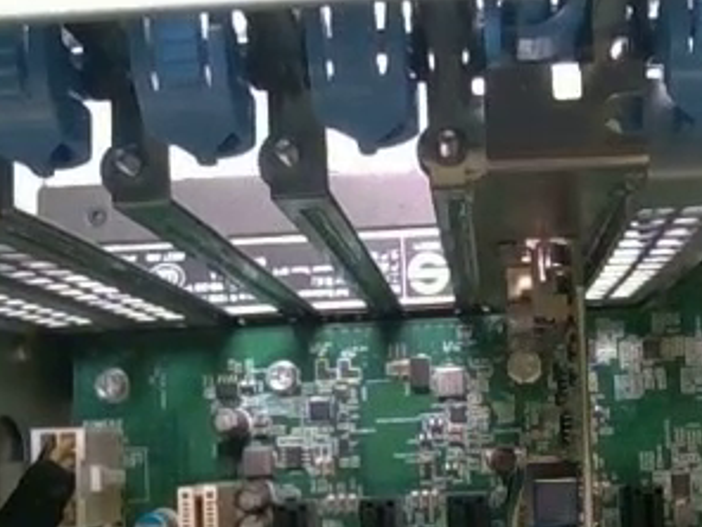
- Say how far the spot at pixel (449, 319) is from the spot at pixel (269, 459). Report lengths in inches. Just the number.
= 2.2
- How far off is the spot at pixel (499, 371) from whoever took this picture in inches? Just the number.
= 8.7
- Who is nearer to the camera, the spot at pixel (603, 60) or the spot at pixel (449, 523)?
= spot at pixel (603, 60)
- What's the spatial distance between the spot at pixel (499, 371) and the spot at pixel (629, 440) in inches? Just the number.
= 1.4
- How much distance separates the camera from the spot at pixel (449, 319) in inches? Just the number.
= 8.9
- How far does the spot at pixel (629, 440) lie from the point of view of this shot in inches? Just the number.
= 8.4
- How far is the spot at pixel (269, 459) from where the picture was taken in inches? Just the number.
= 8.8
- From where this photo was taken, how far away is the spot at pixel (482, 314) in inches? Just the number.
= 8.8
